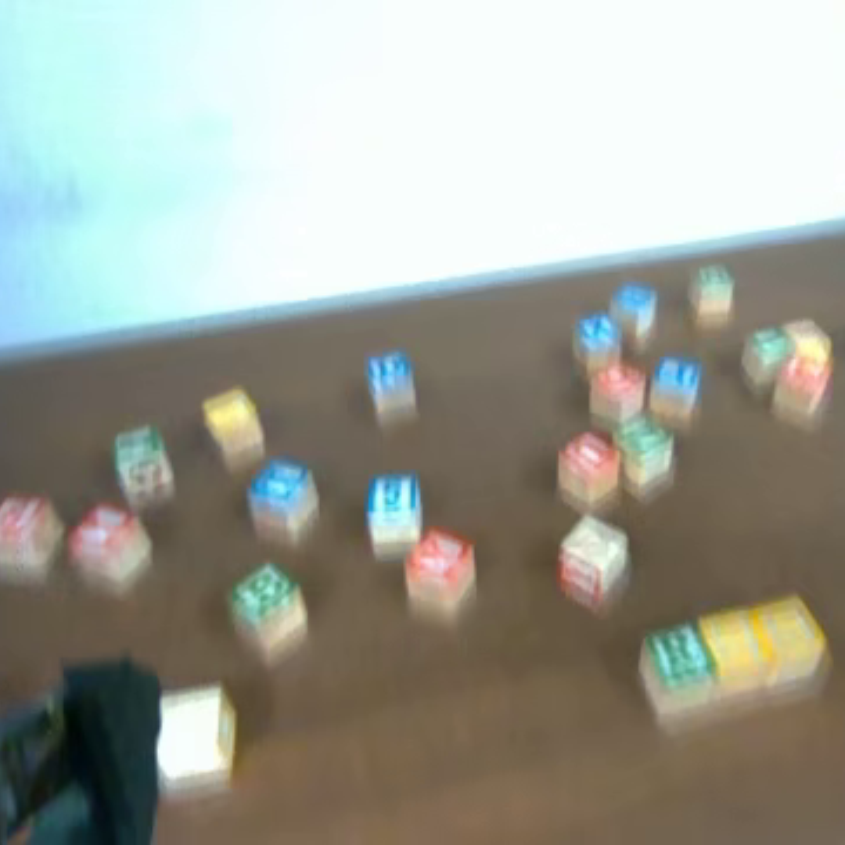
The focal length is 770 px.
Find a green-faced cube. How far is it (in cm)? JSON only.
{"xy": [268, 613], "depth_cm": 41.5}
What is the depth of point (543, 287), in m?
0.719
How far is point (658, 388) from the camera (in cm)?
56.5
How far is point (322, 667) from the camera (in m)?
0.420
